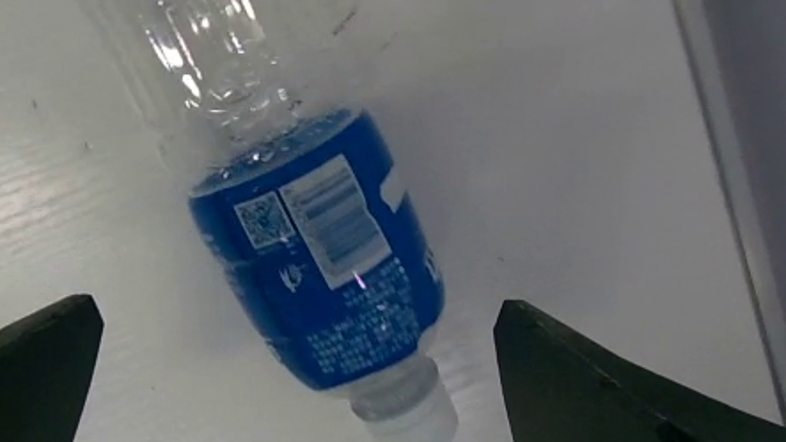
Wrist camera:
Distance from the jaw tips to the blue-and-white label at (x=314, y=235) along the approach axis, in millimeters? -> about 45 millimeters
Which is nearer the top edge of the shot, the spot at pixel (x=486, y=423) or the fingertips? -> the fingertips
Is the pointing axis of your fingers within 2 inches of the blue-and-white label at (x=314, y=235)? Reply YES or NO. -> YES
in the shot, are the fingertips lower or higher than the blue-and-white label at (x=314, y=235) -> lower
